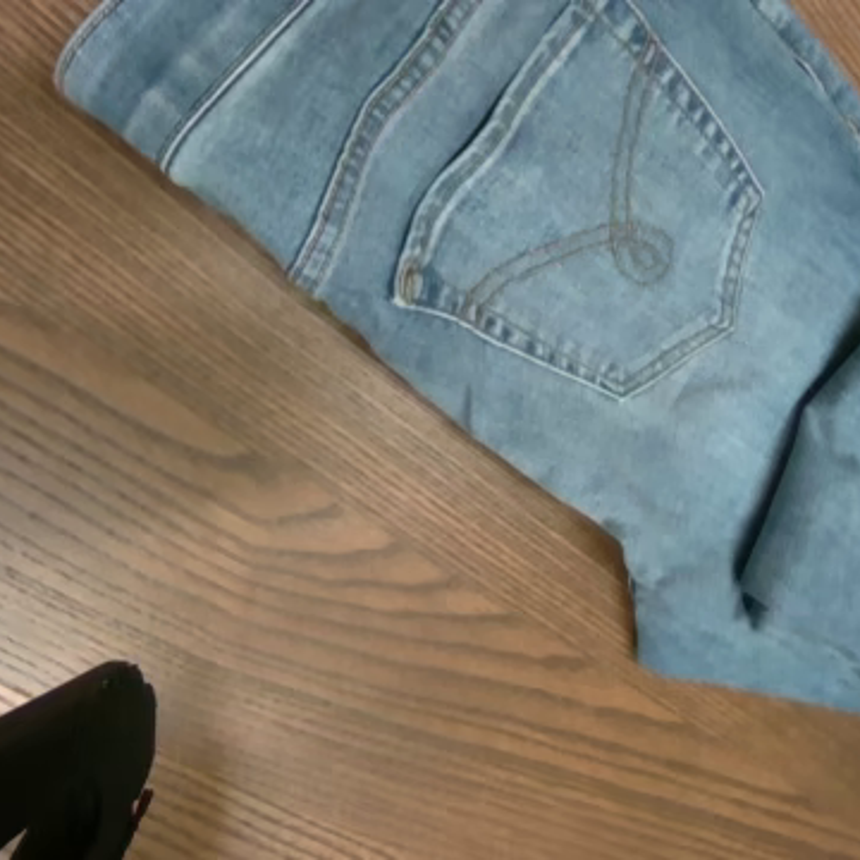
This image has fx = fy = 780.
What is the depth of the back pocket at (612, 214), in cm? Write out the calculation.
Physical size ~ 13.5 cm
Opposite edges: (511, 349), (701, 97)
Apparent size = sqrt((701 - 511)**2 + (349 - 97)**2) = 316 px
Distance from the camera = focal length * physical size / apparent size = 780 * 13.5 / 316 = 33.3 cm
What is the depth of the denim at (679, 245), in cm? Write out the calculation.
Physical size ~ 22.6 cm
Opposite edges: (485, 443), (844, 79)
Apparent size = sqrt((844 - 485)**2 + (443 - 79)**2) = 511 px
Distance from the camera = focal length * physical size / apparent size = 780 * 22.6 / 511 = 34.5 cm
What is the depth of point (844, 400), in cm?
36.3
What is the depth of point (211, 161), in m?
0.27
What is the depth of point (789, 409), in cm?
37.6
